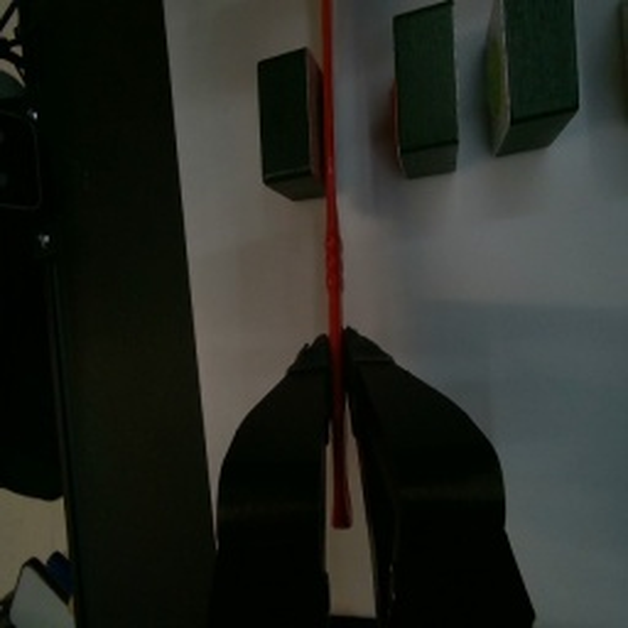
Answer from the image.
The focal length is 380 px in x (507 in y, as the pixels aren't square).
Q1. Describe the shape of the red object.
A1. It is long, thin and straight, like a narrow stick.

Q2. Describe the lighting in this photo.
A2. Dim and underexposed

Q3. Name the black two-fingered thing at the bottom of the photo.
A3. A robot gripper

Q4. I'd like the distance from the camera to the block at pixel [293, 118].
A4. It's 5.8 inches away.

